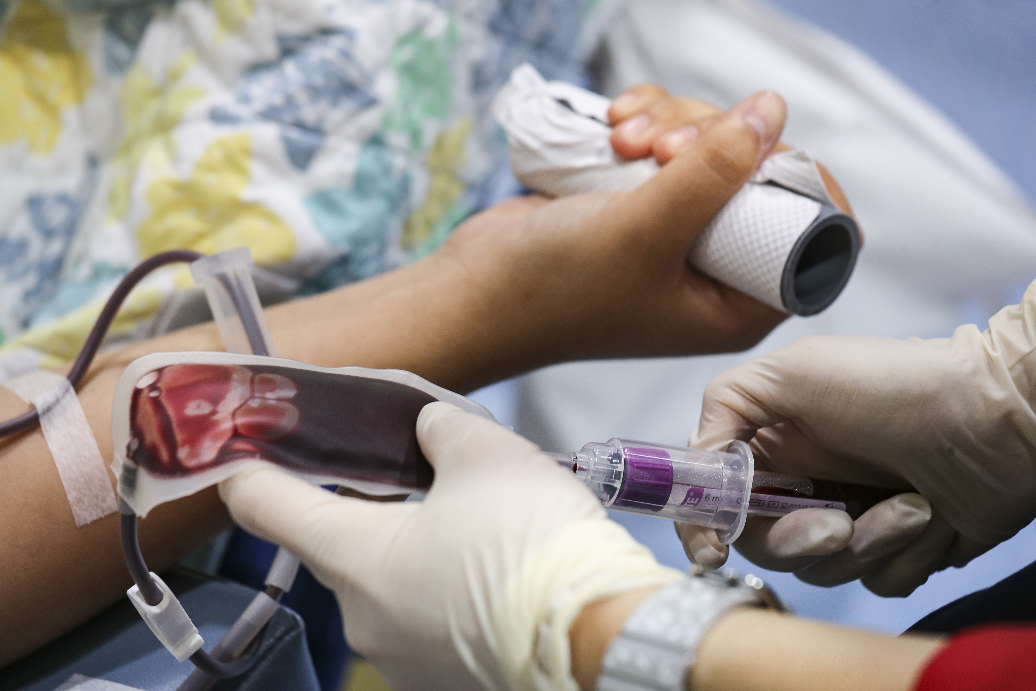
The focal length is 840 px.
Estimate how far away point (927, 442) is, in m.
0.268
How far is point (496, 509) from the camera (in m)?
0.208
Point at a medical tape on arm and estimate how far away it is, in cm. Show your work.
Pixel: (68, 442)
Edges: (37, 370), (102, 517)
Size in the image = √((102 − 37)² + (517 − 370)²) = 161 px
Physical size ≈ 5.5 cm
Distance = focal length × physical size ÷ size in the image = 840 × 5.5 ÷ 161 = 28.7 cm
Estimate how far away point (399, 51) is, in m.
0.428
